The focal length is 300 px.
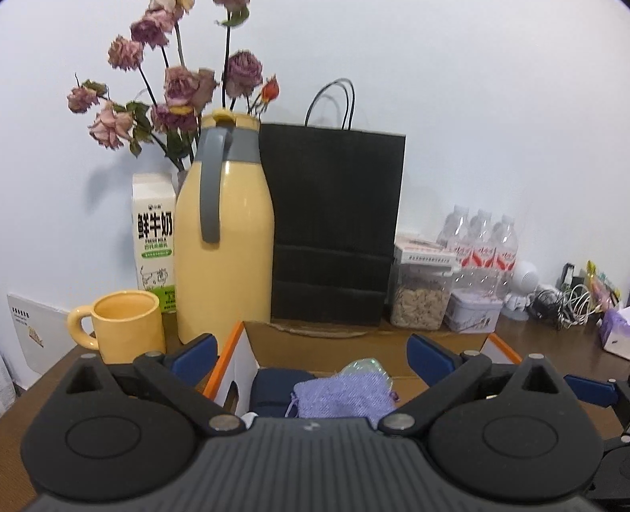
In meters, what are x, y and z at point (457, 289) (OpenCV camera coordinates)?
(0.284, 0.065, 0.545)

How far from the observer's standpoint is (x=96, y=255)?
607 mm

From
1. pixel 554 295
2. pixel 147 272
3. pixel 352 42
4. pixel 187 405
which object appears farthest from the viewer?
pixel 554 295

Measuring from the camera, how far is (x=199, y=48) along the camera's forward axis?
0.492 meters

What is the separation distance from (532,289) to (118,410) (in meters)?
0.745

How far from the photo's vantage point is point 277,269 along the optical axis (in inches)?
19.57

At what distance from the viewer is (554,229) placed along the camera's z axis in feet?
1.920

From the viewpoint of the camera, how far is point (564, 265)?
0.607 meters

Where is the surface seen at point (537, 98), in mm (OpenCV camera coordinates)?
(547, -390, 502)

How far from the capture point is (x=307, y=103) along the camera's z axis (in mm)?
531

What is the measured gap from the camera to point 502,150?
21.43 inches

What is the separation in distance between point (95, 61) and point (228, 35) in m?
0.521

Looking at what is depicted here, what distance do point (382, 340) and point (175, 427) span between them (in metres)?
0.316

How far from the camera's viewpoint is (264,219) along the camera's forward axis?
0.367 m

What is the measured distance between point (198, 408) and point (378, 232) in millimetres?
438

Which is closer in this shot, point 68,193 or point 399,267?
point 399,267

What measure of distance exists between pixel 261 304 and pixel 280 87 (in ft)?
1.383

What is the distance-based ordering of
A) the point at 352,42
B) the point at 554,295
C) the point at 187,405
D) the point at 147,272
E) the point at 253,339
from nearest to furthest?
the point at 187,405 < the point at 253,339 < the point at 147,272 < the point at 352,42 < the point at 554,295

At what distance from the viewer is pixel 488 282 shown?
0.561m

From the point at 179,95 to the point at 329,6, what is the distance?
0.403 m

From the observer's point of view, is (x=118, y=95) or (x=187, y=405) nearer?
(x=187, y=405)

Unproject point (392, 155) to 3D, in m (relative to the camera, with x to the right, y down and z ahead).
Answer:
(0.121, -0.159, 0.441)

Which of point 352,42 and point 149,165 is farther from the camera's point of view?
point 149,165
